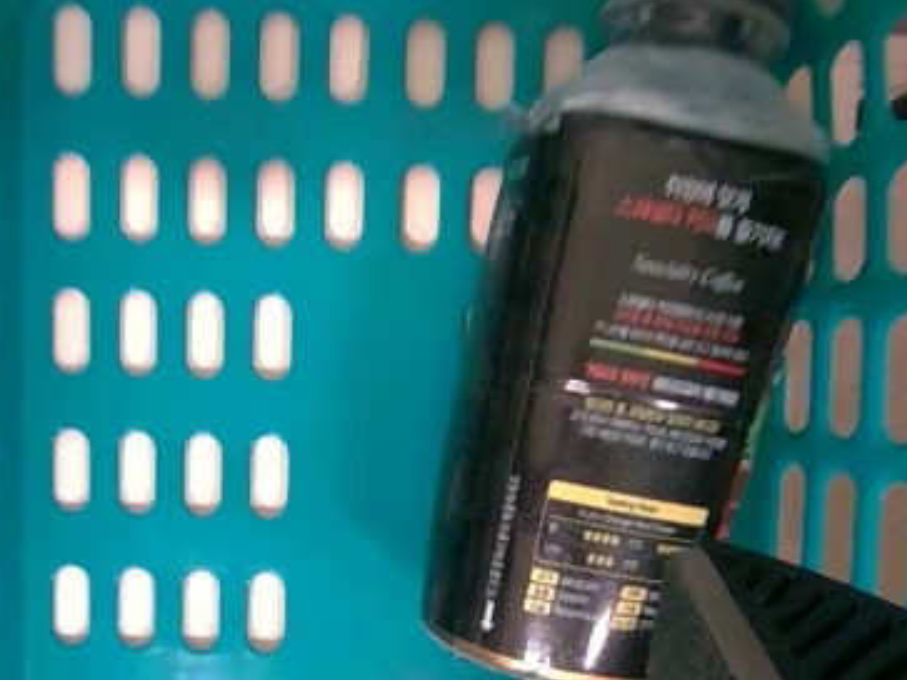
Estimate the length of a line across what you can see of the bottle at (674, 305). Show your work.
True size ≈ 6.4 cm
Endpoints: (488, 252), (784, 337)
Size in pixels = √((784 − 488)² + (337 − 252)²) = 308 px
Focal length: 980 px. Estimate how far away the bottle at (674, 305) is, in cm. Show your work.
Distance = focal length × true size ÷ size in pixels = 980 × 6.4 ÷ 308 = 20.4 cm
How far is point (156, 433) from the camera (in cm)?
26.5
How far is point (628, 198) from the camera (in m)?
0.193
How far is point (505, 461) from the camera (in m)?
0.205
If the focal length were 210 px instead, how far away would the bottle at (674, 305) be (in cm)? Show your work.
Distance = focal length × true size ÷ size in pixels = 210 × 6.4 ÷ 308 = 4.4 cm
